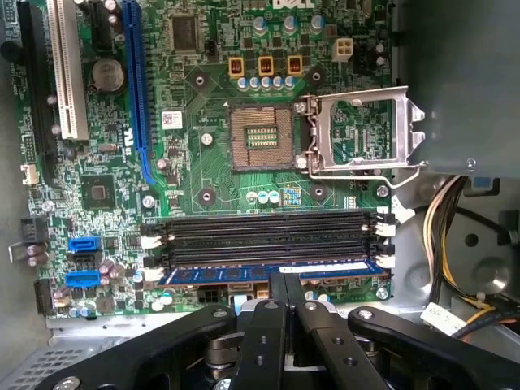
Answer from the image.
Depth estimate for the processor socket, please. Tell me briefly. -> The range from the camera to the processor socket is 0.210 m.
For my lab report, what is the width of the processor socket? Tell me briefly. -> To fit around the processor socket, the fingers should spread 0.040 m.
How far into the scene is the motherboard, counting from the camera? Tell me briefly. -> The distance from the camera to the motherboard is 0.213 m.
